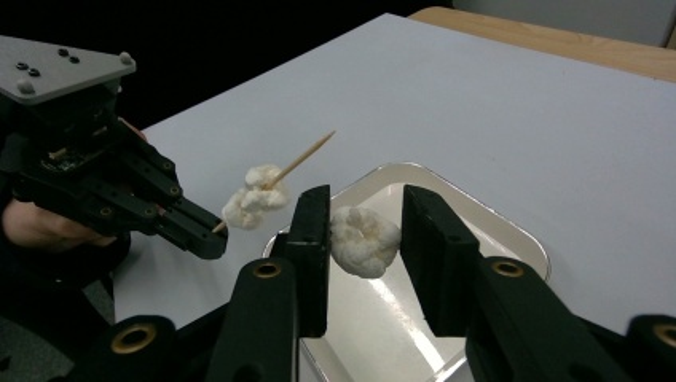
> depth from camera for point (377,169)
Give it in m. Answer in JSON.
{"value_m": 0.290}
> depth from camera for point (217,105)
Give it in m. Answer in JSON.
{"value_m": 0.494}
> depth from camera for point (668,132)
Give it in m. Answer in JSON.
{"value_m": 0.264}
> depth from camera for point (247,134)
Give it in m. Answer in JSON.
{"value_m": 0.415}
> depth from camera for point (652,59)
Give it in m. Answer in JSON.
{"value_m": 0.362}
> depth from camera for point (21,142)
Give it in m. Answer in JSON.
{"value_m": 0.167}
